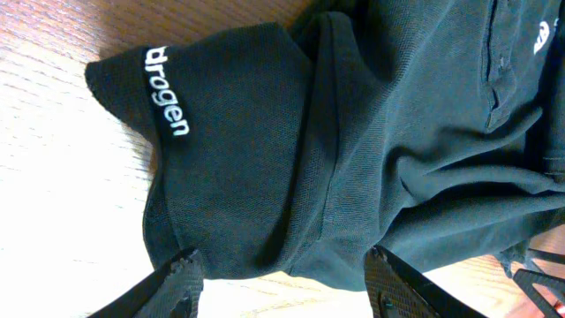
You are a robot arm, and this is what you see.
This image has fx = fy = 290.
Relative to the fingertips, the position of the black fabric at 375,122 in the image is higher.
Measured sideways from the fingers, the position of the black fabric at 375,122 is 4 cm to the right.
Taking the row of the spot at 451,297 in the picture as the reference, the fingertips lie above it.
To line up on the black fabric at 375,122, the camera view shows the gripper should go up.
